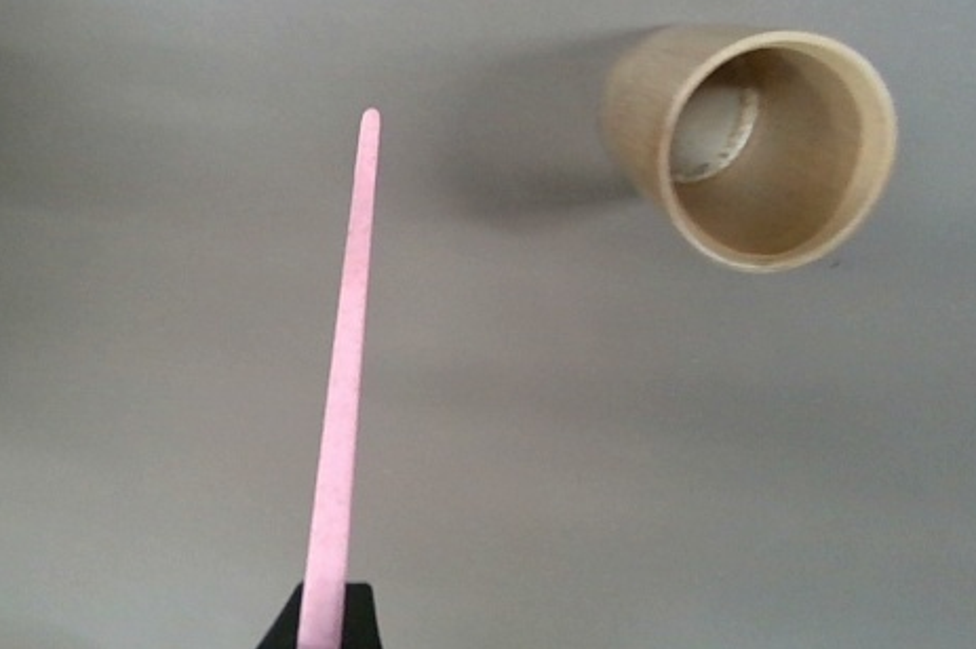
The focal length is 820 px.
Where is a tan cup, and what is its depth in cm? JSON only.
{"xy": [759, 133], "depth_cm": 38.0}
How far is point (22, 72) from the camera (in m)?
0.414
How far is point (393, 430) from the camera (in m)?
0.478
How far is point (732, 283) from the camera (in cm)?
43.1
